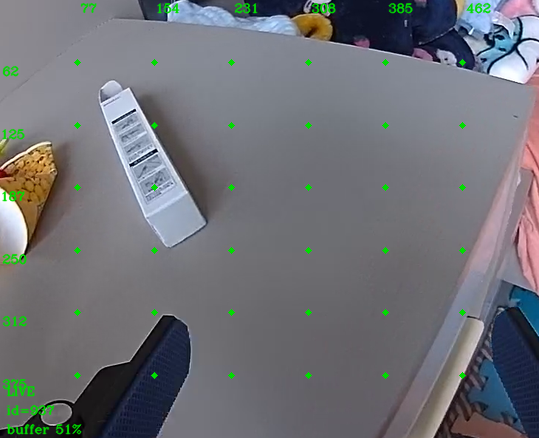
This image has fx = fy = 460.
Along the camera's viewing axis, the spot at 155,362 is 10.1 cm out.
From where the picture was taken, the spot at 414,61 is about 30.4 cm away.
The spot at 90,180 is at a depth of 30.0 cm.
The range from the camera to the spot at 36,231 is 27.9 cm.
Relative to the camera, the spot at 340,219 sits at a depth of 22.8 cm.
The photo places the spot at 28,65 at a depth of 45.6 cm.
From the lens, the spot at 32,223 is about 26.7 cm away.
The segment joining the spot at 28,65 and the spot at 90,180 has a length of 26.9 cm.
